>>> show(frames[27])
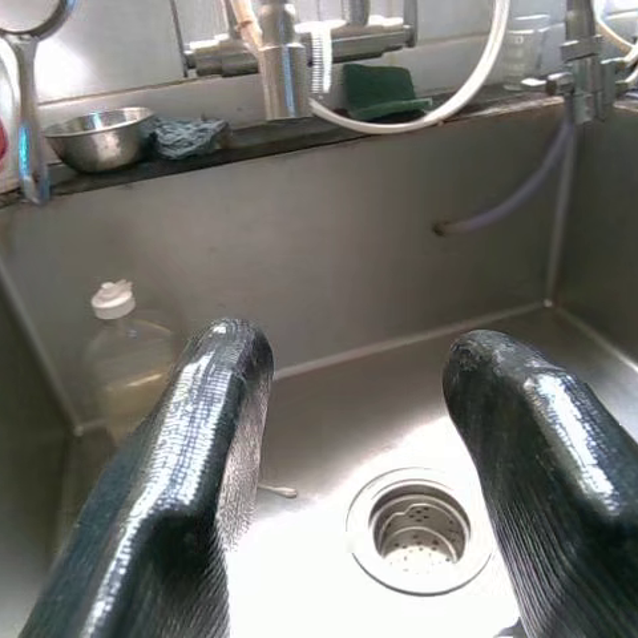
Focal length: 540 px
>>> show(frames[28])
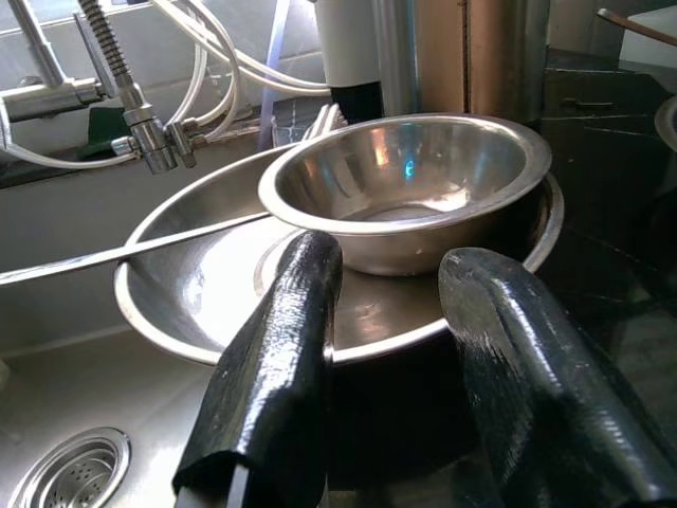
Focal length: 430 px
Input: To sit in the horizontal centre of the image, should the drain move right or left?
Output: right
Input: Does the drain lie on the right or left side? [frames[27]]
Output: right
